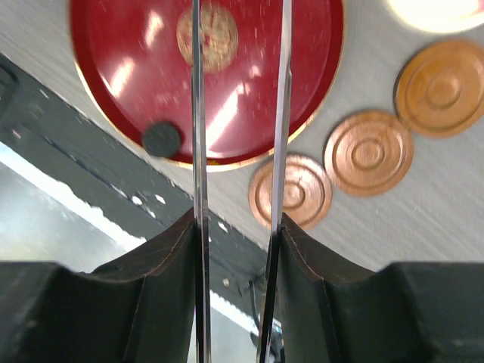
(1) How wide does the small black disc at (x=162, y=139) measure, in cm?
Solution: Best guess: 4.6 cm.
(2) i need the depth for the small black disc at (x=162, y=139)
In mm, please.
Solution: It's roughly 355 mm from the lens.
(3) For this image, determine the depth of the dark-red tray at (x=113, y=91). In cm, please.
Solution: It's roughly 35.9 cm from the lens.
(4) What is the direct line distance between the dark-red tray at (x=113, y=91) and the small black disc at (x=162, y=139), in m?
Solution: It comes to 0.085 m.
